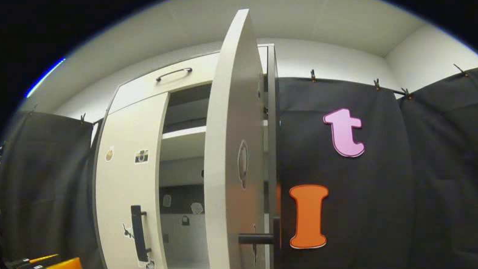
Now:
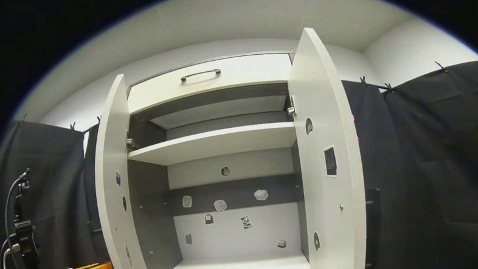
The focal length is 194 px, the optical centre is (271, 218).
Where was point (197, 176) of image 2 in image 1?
[180, 177]
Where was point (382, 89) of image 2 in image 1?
[398, 95]
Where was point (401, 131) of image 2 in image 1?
[415, 143]
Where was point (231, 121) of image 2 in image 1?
hidden
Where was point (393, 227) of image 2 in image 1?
[392, 251]
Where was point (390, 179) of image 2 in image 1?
[396, 197]
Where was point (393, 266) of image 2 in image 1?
out of view
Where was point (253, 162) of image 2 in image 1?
hidden
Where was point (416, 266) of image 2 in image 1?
out of view
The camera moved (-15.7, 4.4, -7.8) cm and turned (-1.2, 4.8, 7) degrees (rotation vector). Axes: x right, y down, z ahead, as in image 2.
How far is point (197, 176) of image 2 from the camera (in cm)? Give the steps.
Match in image 1: (180, 177)
Lens distortion: too large to triangulate
Depth ≈ 80.5 cm
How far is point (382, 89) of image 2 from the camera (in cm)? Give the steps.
Match in image 1: (398, 95)
Lens distortion: too large to triangulate
Depth ≈ 96.4 cm
